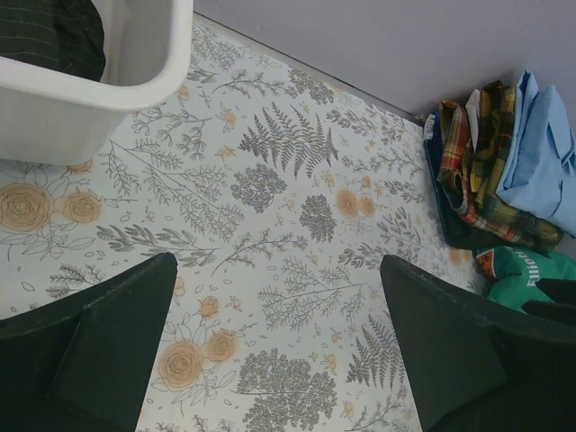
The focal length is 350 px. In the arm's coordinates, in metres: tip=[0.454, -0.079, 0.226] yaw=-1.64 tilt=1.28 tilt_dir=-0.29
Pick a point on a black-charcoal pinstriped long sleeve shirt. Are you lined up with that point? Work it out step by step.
Black-charcoal pinstriped long sleeve shirt: pixel (49, 31)
Where the gripper would land if it went straight down: (142, 301)
Gap right in the picture ~ -0.107 m
Gap up in the picture ~ 0.176 m
Picture right, in the arm's axes = (cos(yaw), sin(yaw)) = (cos(-1.64), sin(-1.64)) = (-0.069, -0.998)
Picture up, in the arm's axes = (-sin(yaw), cos(yaw)) = (0.998, -0.069)
Move = gap right * picture right + gap up * picture up = -0.107 * (-0.069, -0.998) + 0.176 * (0.998, -0.069) = (0.183, 0.095) m
New position = tip + move = (0.454, -0.079) + (0.183, 0.095) = (0.637, 0.016) m
Distance to move = sqrt(0.183**2 + 0.095**2) = 0.206 m
Lined up (within 0.02 m)? 0.206 >= 0.02, so no
